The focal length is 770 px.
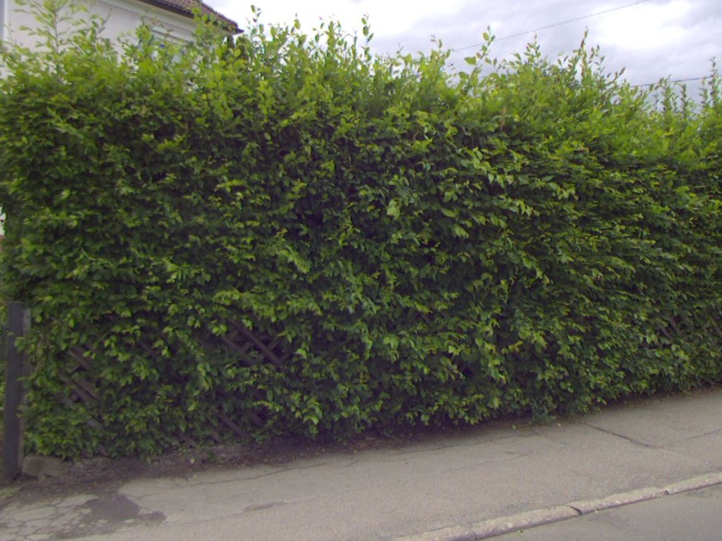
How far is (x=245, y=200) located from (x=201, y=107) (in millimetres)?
723

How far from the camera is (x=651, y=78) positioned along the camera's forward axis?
8130 mm

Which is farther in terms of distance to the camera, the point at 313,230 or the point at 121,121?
the point at 313,230

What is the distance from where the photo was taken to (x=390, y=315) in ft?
21.1

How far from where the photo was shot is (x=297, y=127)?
5898 millimetres

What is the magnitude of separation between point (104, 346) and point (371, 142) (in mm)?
2548

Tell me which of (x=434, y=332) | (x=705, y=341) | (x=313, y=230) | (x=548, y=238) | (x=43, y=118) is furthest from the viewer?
(x=705, y=341)

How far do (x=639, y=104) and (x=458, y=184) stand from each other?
341cm

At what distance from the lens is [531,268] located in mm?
6669

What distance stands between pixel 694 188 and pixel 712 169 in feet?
1.53

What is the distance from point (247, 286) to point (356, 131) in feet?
4.88

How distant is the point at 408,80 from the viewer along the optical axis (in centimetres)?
653

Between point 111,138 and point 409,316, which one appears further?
point 409,316

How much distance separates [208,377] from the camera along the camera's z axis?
5.54 meters

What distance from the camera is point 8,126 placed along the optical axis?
16.4ft

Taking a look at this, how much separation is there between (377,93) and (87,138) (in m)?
2.43

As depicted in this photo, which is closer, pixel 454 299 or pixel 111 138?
pixel 111 138

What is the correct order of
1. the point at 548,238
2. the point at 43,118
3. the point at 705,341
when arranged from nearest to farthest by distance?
1. the point at 43,118
2. the point at 548,238
3. the point at 705,341

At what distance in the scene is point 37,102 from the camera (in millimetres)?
5088

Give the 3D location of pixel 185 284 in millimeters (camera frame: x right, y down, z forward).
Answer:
(-1265, 96, 5563)

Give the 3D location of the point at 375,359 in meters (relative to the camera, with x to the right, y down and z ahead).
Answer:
(0.11, 0.70, 6.37)

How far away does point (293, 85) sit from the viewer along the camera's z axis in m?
6.03

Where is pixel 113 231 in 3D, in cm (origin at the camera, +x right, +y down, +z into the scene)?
(-170, -26, 527)
